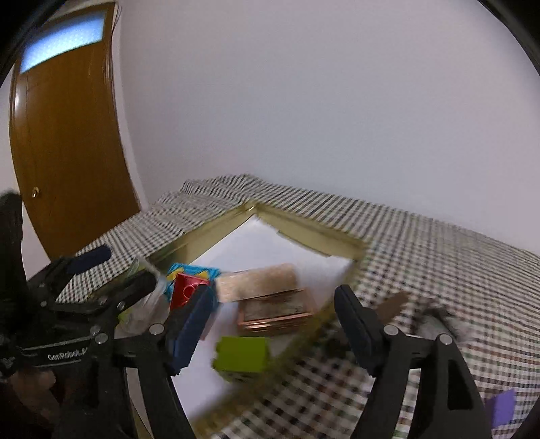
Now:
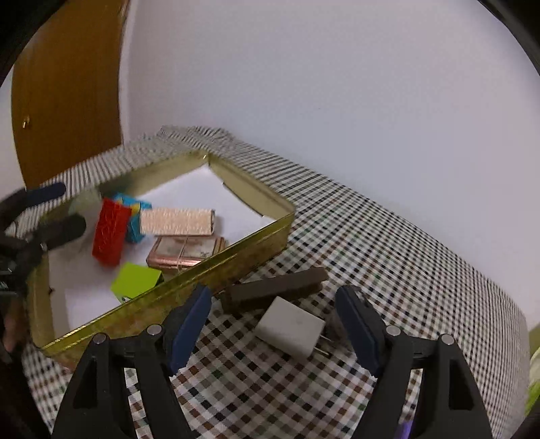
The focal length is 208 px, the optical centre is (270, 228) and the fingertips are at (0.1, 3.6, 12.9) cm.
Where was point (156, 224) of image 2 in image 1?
[237, 290]
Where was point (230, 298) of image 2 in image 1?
[338, 343]
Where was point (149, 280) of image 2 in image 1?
[259, 350]
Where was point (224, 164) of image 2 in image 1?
[274, 213]
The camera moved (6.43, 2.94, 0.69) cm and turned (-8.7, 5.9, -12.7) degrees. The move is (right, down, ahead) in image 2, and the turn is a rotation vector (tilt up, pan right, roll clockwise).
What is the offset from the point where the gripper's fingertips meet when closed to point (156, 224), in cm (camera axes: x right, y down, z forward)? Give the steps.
Match in image 1: (237, 290)
Lens distortion: too large to triangulate
Depth ≈ 22.8 cm
Right of the camera ≈ -14.0 cm
Down from the camera ≈ -0.5 cm
From the fingertips = (right, down, depth) - fingertips = (-14.0, -0.5, 22.8) - (0.1, 3.6, 12.9) = (-14.1, -4.1, 9.9) cm
Is that point where the fingertips would close? no
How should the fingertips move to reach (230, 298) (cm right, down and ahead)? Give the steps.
Match in image 1: (338, 343)
Lens distortion: too large to triangulate
Depth ≈ 19.6 cm
Right of the camera ≈ -3.9 cm
Down from the camera ≈ 7.0 cm
From the fingertips = (right, down, depth) - fingertips = (-3.9, 7.0, 19.6) - (0.1, 3.6, 12.9) = (-4.0, 3.4, 6.7) cm
Is that point where the fingertips would close? no
